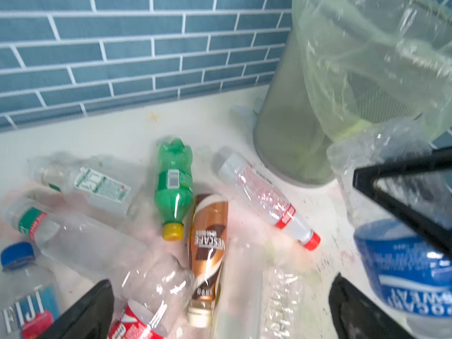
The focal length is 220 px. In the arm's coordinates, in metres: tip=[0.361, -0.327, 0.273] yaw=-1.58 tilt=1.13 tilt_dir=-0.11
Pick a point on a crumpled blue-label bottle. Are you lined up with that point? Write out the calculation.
Crumpled blue-label bottle: at (418, 272)
Where the gripper would land, going straight down: (175, 325)
Gap right in the picture ≈ 0.133 m
Gap up in the picture ≈ 0.014 m
Picture right, in the arm's axes = (cos(yaw), sin(yaw)) = (cos(-1.58), sin(-1.58)) = (-0.009, -1.000)
Picture up, in the arm's axes = (-sin(yaw), cos(yaw)) = (1.000, -0.009)
Move = gap right × picture right + gap up × picture up = 0.133 × (-0.009, -1.000) + 0.014 × (1.000, -0.009) = (0.013, -0.133) m
New position = tip + move = (0.361, -0.327) + (0.013, -0.133) = (0.374, -0.460) m
Distance to move = √(0.013² + (-0.133)²) = 0.134 m
Lined up (within 0.02 m)? 0.134 ≥ 0.02, so no
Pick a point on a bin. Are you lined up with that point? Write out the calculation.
Bin: at (289, 108)
Where the gripper would land, going straight down: (175, 325)
Gap right in the picture ≈ 0.148 m
Gap up in the picture ≈ 0.273 m
Picture right, in the arm's axes = (cos(yaw), sin(yaw)) = (cos(-1.58), sin(-1.58)) = (-0.009, -1.000)
Picture up, in the arm's axes = (-sin(yaw), cos(yaw)) = (1.000, -0.009)
Move = gap right × picture right + gap up × picture up = 0.148 × (-0.009, -1.000) + 0.273 × (1.000, -0.009) = (0.272, -0.150) m
New position = tip + move = (0.361, -0.327) + (0.272, -0.150) = (0.633, -0.477) m
Distance to move = √(0.272² + (-0.150)²) = 0.311 m
Lined up (within 0.02 m)? 0.311 ≥ 0.02, so no
